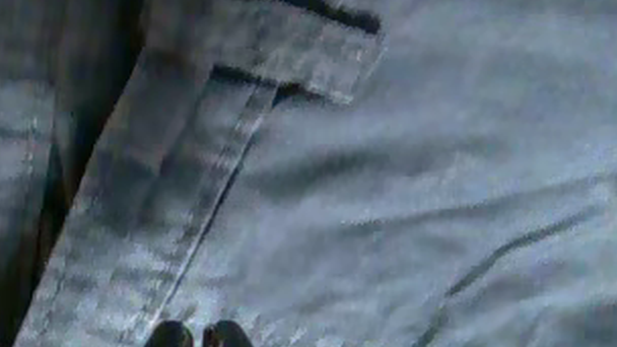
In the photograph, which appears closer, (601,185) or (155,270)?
(155,270)

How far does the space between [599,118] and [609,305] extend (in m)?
0.064

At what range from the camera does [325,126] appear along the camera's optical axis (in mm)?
110

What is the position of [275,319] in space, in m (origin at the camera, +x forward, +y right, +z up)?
(0.130, -0.007, -0.028)

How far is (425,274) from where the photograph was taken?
0.458 feet

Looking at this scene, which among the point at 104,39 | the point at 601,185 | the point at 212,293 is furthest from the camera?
the point at 601,185

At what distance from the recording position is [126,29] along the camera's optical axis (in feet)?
0.306

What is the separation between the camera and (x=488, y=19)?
10.9cm

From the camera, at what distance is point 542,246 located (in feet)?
0.485

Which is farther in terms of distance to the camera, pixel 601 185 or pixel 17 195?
pixel 601 185

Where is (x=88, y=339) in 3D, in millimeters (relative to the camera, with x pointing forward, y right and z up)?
(109, -37, -28)

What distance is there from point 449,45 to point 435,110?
12 mm

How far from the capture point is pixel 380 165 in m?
0.119

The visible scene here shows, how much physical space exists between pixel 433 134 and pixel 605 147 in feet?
0.121

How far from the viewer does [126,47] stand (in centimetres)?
9.5

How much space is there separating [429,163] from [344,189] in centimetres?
1.6

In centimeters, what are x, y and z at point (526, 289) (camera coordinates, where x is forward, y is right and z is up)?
(15.4, 4.6, -2.5)

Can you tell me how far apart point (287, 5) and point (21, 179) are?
0.051 meters

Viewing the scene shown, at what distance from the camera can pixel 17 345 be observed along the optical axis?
0.102m

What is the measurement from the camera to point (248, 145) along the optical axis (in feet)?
0.347

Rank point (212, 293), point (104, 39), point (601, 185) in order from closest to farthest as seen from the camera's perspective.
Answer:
point (104, 39) < point (212, 293) < point (601, 185)

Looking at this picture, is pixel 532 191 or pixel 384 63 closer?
pixel 384 63
